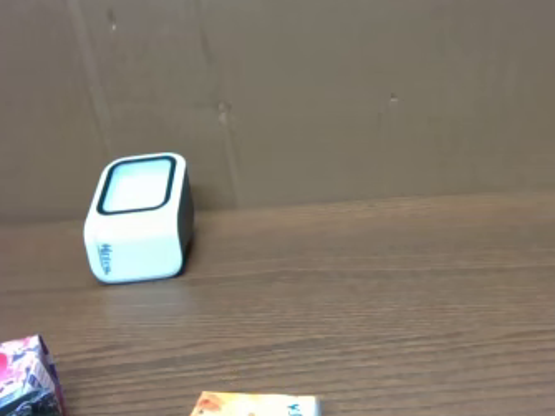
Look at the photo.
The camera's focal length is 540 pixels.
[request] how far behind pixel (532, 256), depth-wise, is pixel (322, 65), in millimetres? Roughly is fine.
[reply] 114
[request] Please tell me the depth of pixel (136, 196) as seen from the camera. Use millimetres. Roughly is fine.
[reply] 536
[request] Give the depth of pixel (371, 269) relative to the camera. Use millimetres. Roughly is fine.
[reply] 489
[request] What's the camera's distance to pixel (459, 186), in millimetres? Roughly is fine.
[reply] 612
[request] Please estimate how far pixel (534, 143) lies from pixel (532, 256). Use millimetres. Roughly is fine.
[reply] 170
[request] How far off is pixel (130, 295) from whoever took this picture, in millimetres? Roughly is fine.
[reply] 509
